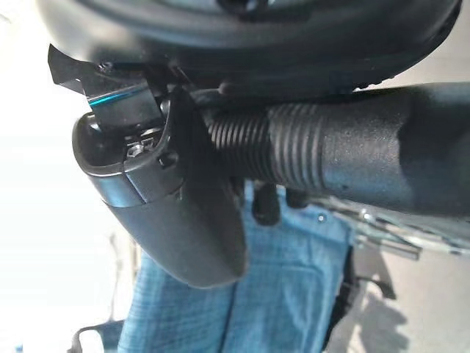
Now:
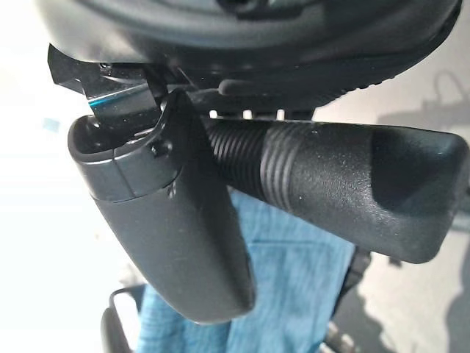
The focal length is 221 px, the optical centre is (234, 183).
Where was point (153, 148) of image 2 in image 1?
moved
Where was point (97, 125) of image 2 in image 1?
on the gripper
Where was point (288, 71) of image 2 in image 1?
on the gripper
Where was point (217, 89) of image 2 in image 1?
on the gripper
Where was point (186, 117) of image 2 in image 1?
on the gripper
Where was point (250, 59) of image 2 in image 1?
on the gripper
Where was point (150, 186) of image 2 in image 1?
moved
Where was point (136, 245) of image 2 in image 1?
moved
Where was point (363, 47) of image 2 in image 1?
on the gripper
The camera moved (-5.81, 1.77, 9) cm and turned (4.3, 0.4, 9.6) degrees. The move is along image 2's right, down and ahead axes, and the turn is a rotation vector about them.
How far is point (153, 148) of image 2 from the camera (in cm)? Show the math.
Match in image 1: it moved, so can't triangulate
Depth ≈ 5.7 cm
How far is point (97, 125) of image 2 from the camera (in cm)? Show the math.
Match in image 1: it moves with the camera, so can't triangulate
Depth ≈ 6.2 cm
